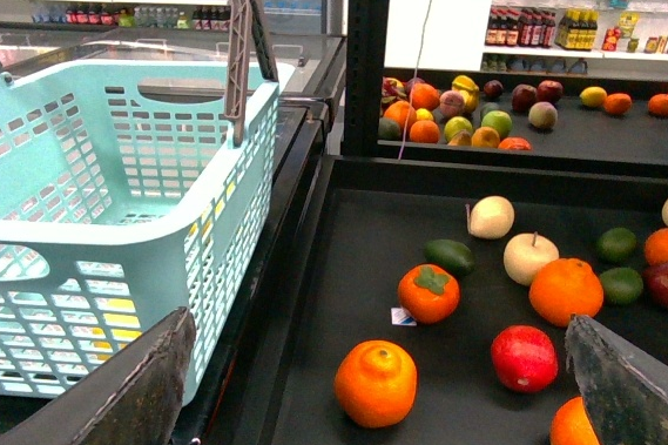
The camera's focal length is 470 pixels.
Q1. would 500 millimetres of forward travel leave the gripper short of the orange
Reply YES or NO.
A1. NO.

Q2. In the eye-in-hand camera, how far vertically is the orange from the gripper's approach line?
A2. 311 millimetres down.

